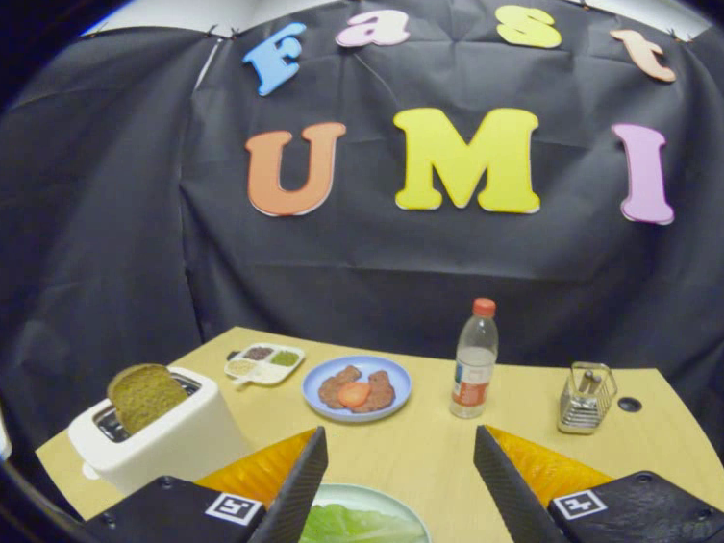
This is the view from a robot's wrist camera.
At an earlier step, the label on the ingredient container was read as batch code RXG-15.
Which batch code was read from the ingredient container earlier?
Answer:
Batch code RXG-15
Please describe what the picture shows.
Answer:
The picture shows a two-fingered gripper over a light wooden table holding food and kitchen items, with colourful letters on a black curtain behind it.
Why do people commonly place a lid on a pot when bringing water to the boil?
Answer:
A lid traps heat and steam, so the water boils sooner.
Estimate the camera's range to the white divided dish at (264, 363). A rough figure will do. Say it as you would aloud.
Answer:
Sixty-five centimetres.
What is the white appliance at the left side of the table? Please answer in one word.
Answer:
Toaster
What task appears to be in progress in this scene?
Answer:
A gripper appears to be preparing a meal from the food items on the table.
